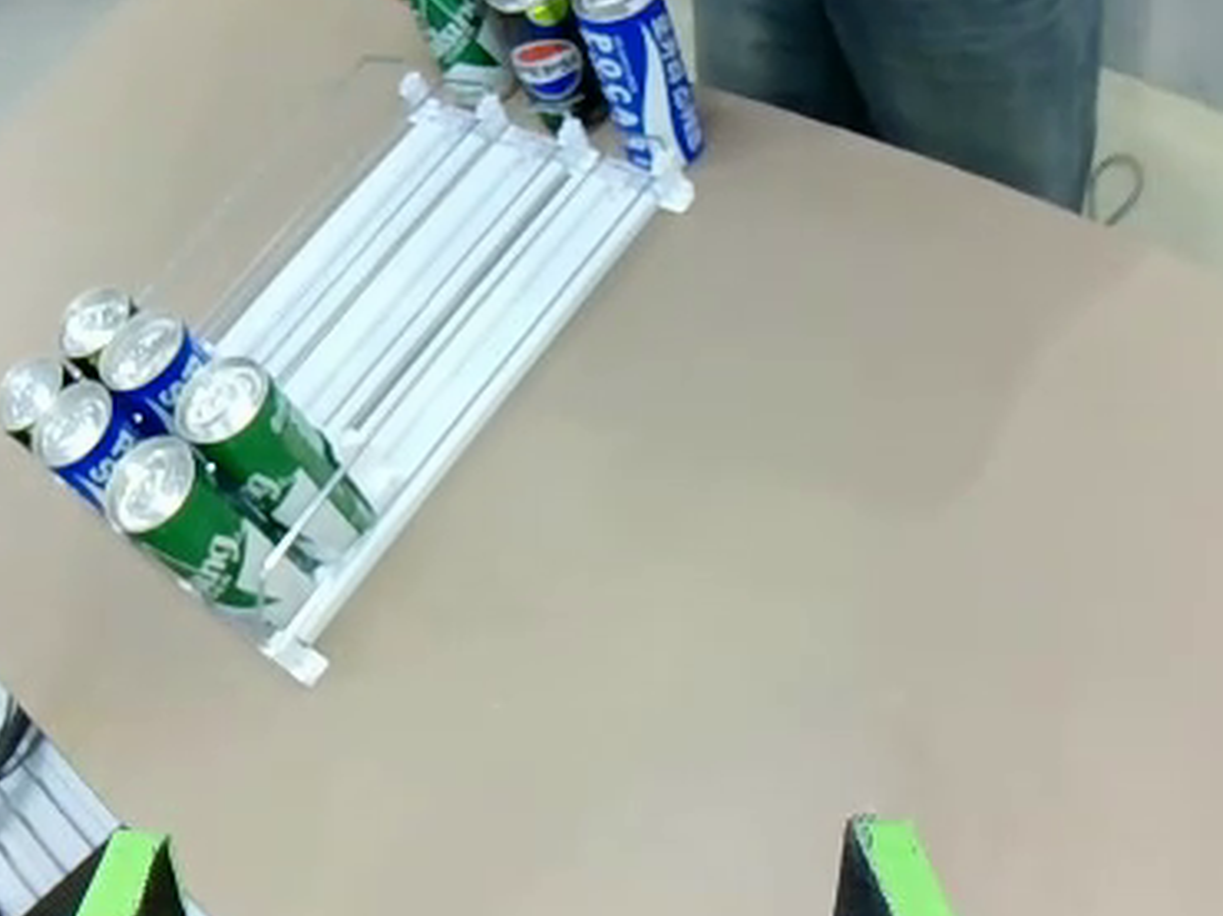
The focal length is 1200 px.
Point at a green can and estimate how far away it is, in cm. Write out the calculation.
Position in the image: (266, 451)
Endpoints: (238, 491), (312, 425)
Size in the image = sqrt((312 - 238)^2 + (491 - 425)^2) = 99 px
True size ≈ 5.1 cm
Depth = focal length * true size / size in the image = 1200 * 5.1 / 99 = 61.8 cm
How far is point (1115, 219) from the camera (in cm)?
166.7
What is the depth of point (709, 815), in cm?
54.2
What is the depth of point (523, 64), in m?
0.746
